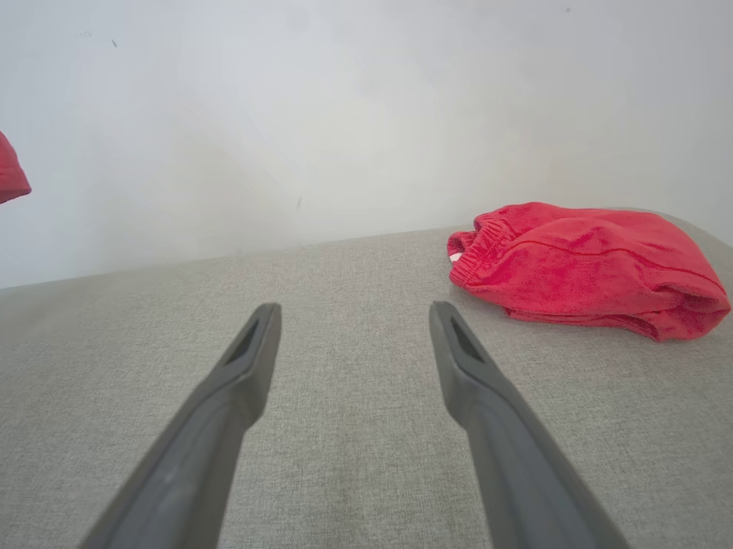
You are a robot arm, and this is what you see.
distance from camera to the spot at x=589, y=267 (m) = 0.229
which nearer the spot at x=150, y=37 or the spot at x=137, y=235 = spot at x=150, y=37
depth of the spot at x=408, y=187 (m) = 0.543
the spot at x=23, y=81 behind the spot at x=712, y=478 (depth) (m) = 0.302
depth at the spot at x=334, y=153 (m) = 0.517
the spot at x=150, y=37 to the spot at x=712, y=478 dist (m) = 0.625
